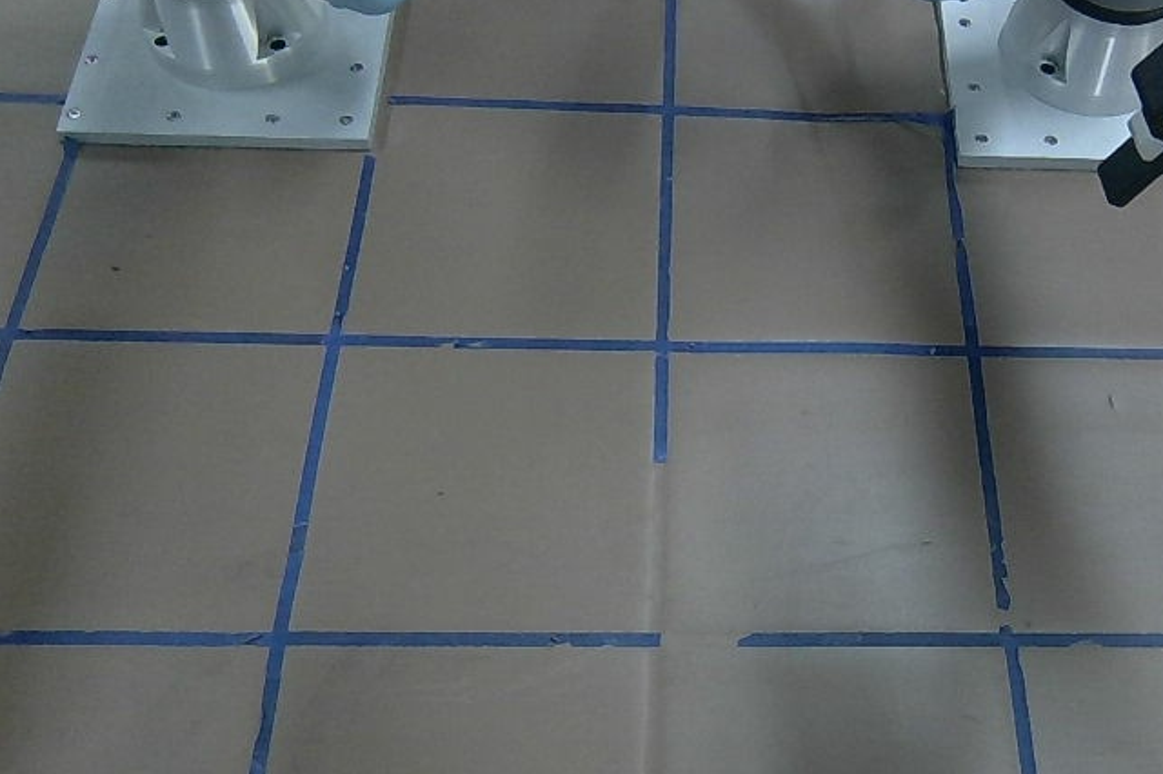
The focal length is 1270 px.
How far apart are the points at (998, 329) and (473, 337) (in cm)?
40.5
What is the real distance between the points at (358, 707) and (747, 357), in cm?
37.4
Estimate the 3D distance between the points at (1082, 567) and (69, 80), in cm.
92.0
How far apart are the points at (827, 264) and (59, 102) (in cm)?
65.6
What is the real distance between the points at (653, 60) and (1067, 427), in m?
0.487
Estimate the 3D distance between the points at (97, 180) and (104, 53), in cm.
13.4
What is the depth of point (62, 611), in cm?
84.0
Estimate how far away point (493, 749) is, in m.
0.808
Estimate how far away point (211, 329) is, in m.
0.953
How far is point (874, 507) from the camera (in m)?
0.905
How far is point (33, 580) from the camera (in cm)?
85.2
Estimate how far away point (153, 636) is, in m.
0.834
